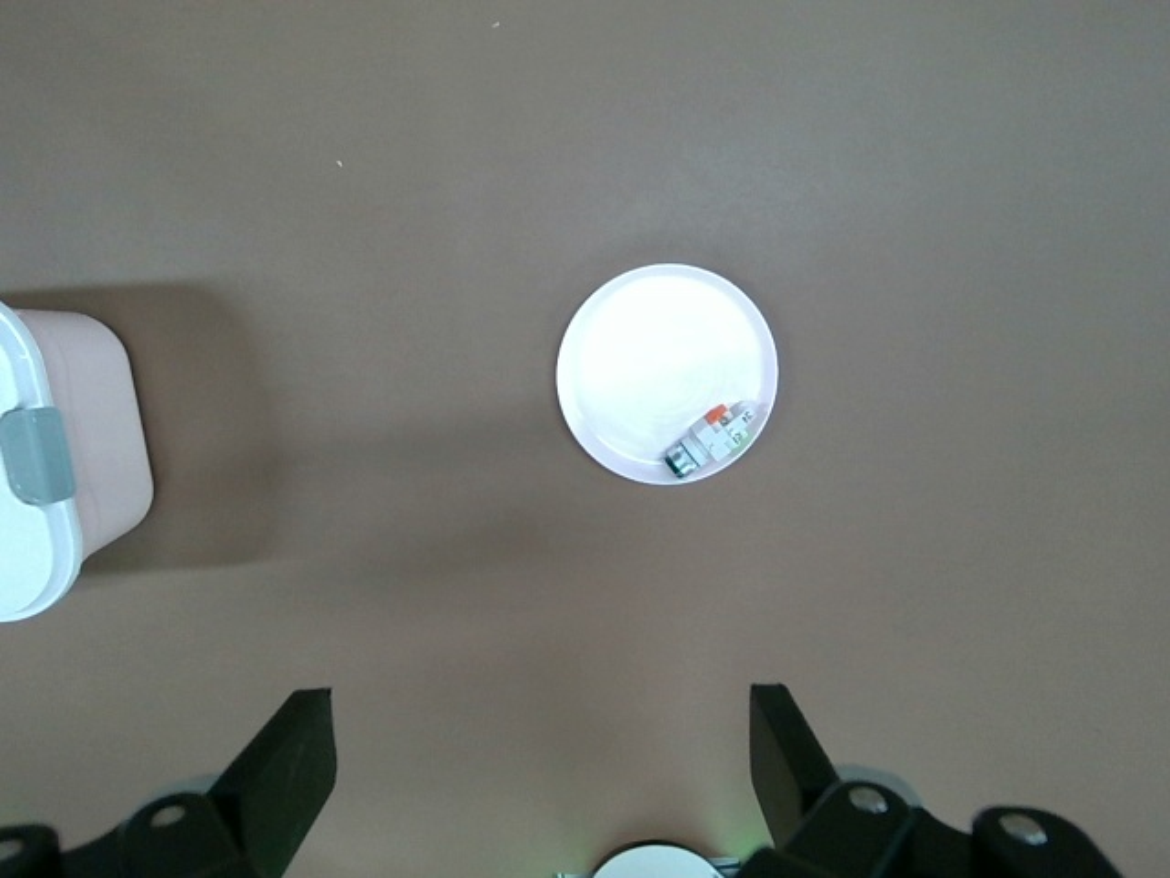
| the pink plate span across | 0.185 m. |
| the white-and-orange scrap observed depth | 0.582 m. |
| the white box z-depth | 0.481 m. |
